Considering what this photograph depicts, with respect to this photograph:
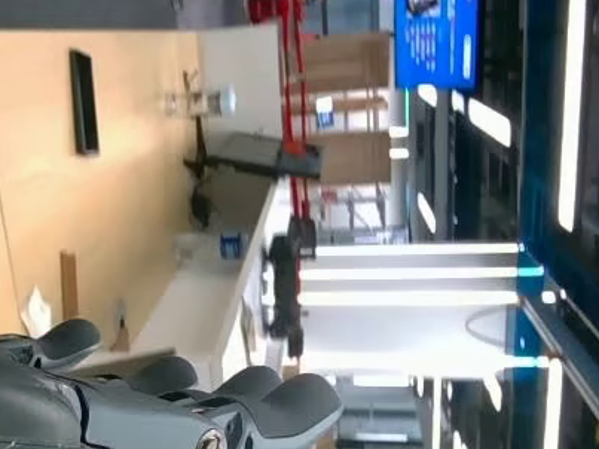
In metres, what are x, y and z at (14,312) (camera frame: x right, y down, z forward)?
(-0.324, 0.102, 0.687)

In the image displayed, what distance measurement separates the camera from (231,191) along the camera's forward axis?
158.9cm

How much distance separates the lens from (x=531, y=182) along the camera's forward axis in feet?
11.45

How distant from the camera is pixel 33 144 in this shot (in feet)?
2.41

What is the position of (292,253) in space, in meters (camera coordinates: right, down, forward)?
(-0.018, 0.051, 1.156)

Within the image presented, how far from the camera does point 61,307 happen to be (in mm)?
806

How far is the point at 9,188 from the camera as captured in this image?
67.7cm

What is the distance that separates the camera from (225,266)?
1.34 meters

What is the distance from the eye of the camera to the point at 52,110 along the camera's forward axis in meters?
0.78

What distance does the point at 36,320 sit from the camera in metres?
0.74

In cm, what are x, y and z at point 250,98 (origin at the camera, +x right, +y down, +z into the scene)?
(-13.0, -32.4, 165.5)

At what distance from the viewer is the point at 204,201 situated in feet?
5.14
